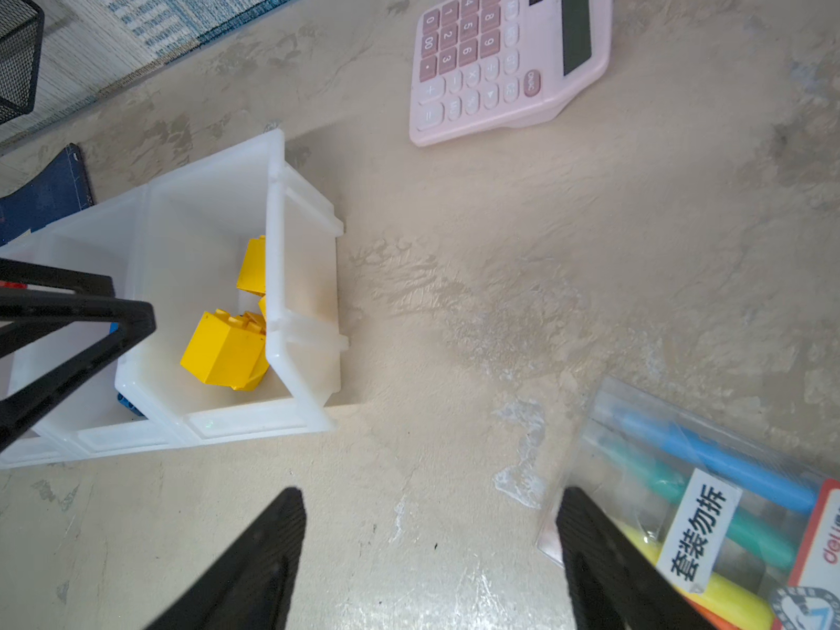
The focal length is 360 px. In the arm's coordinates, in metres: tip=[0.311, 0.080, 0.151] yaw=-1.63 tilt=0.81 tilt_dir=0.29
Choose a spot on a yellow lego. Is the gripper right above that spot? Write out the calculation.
Yellow lego: pixel (253, 265)
Going straight down, the gripper lands at: (505, 459)
Gap right in the image ≈ -0.176 m
Gap up in the image ≈ 0.130 m
Image right, in the arm's axes = (cos(yaw), sin(yaw)) = (cos(-1.63), sin(-1.63)) = (-0.059, -0.998)
Image up, in the arm's axes = (-sin(yaw), cos(yaw)) = (0.998, -0.059)
Move = gap right · image right + gap up · image up = -0.176 · (-0.059, -0.998) + 0.130 · (0.998, -0.059) = (0.140, 0.168) m
Target = tip + move = (0.311, 0.080) + (0.140, 0.168) = (0.451, 0.248) m
Distance to move = √(0.140² + 0.168²) = 0.219 m
Lined up (within 0.02 m)? 0.219 ≥ 0.02, so no
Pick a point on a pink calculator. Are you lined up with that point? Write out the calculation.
Pink calculator: pixel (505, 58)
Going straight down, the gripper lands at: (505, 459)
Gap right in the image ≈ 0.022 m
Gap up in the image ≈ 0.250 m
Image right, in the arm's axes = (cos(yaw), sin(yaw)) = (cos(-1.63), sin(-1.63)) = (-0.059, -0.998)
Image up, in the arm's axes = (-sin(yaw), cos(yaw)) = (0.998, -0.059)
Move = gap right · image right + gap up · image up = 0.022 · (-0.059, -0.998) + 0.250 · (0.998, -0.059) = (0.248, -0.037) m
Target = tip + move = (0.311, 0.080) + (0.248, -0.037) = (0.559, 0.043) m
Distance to move = √(0.248² + (-0.037)²) = 0.251 m
Lined up (within 0.02 m)? 0.251 ≥ 0.02, so no
